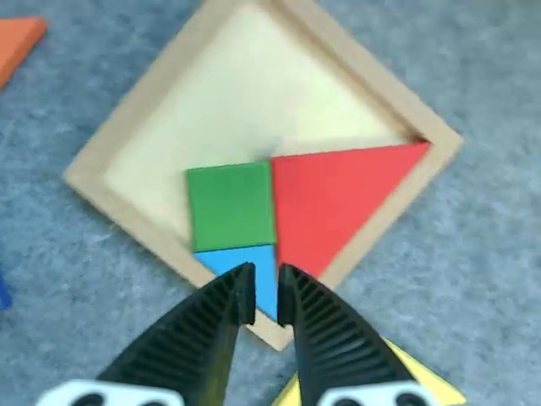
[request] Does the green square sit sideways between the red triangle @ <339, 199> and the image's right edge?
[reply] No
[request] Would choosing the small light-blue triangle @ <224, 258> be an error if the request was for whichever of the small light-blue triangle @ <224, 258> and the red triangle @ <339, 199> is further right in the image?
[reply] Yes
